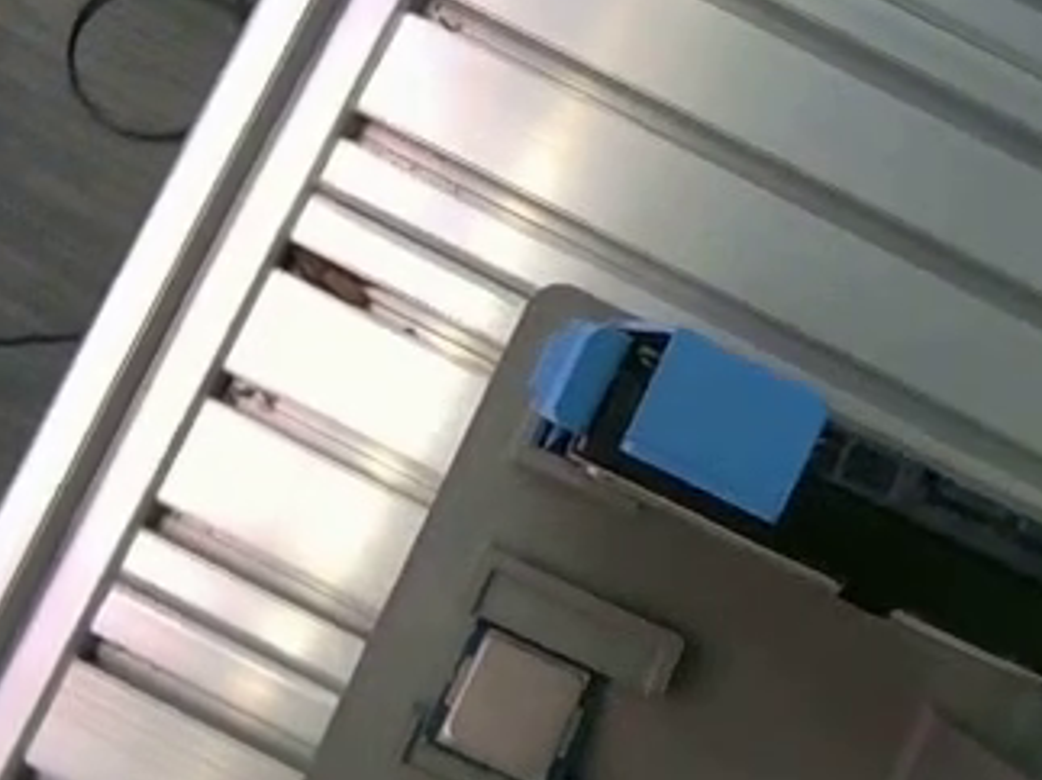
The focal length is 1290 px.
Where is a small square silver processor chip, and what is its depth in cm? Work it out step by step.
Location: (511, 710)
Edges: (455, 680), (569, 734)
Size in pixels = sqrt((569 - 455)^2 + (734 - 680)^2) = 126 px
Actual size: about 3.3 cm
Distance = focal length * actual size / size in pixels = 1290 * 3.3 / 126 = 33.8 cm
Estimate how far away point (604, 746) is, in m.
0.338
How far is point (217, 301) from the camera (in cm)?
35.1
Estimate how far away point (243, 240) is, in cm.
35.2
